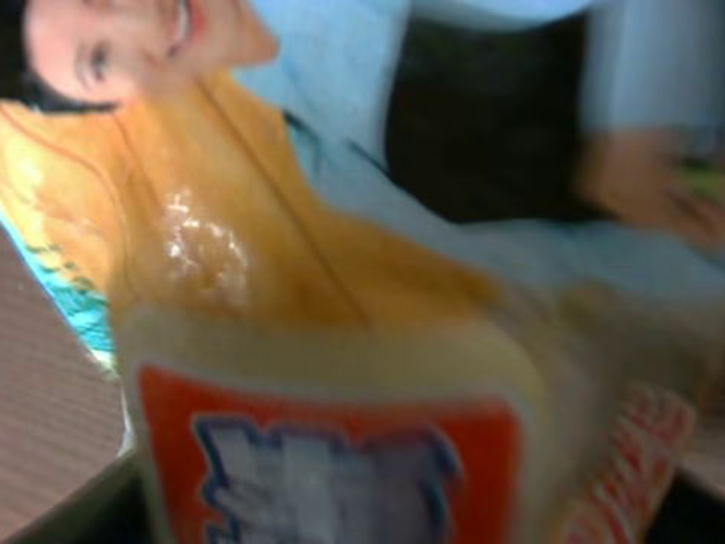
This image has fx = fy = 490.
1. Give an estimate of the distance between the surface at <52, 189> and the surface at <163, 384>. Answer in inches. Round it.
About 1 in apart.
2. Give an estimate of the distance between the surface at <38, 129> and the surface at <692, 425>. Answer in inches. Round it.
About 5 in apart.
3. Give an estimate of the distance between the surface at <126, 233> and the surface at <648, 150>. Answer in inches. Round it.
About 3 in apart.
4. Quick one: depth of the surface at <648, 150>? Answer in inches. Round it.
Close to 3 in.
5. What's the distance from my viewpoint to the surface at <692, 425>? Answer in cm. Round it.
Depth: 9 cm.
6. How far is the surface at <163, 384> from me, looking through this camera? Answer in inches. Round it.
2 in from the camera.
